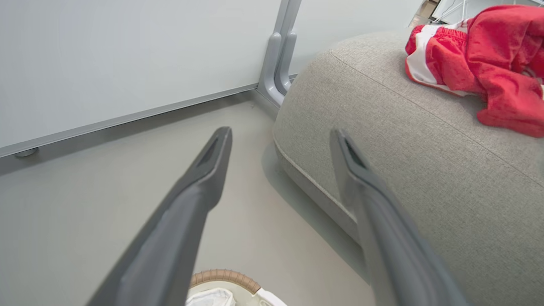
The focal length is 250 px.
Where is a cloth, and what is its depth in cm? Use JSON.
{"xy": [488, 56], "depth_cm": 30.2}
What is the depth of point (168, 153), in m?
0.563
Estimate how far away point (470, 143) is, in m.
0.302
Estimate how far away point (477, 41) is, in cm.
30.4
